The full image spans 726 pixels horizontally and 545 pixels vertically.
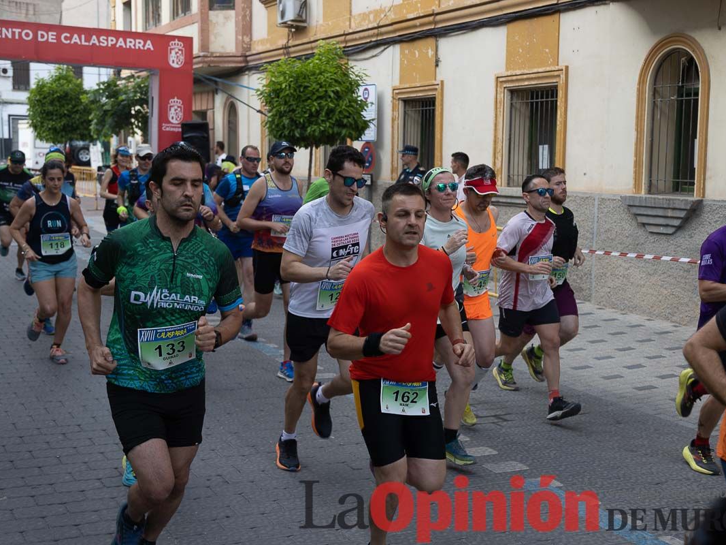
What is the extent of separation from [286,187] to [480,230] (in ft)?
9.40

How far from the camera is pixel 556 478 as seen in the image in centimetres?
574

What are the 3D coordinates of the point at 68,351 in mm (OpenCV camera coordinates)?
(-2972, 800, 9387)

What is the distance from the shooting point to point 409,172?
49.1 feet

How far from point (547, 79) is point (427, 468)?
10555mm

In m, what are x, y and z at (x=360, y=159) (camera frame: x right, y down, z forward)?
(-0.02, -0.72, 5.92)

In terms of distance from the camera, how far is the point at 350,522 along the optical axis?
505cm

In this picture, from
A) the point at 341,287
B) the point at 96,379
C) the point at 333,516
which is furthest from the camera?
the point at 96,379

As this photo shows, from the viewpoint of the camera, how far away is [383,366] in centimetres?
432

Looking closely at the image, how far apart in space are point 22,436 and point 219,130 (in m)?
21.2

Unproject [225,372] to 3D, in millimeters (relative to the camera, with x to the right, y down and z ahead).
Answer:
(-1279, 934, 8645)

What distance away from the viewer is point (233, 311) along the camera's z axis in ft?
14.3

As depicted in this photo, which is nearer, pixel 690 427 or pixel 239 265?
pixel 690 427

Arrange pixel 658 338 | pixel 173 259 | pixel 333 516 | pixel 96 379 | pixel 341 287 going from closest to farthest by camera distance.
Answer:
pixel 173 259, pixel 333 516, pixel 341 287, pixel 96 379, pixel 658 338

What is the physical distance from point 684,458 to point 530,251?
196cm

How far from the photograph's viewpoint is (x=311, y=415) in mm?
7070

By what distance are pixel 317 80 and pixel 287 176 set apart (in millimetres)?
7569

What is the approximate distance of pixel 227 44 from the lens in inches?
978

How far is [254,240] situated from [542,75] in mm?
6743

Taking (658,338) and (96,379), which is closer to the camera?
(96,379)

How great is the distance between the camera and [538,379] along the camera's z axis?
8384mm

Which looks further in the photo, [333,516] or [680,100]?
[680,100]

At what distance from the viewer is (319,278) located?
5.69 metres
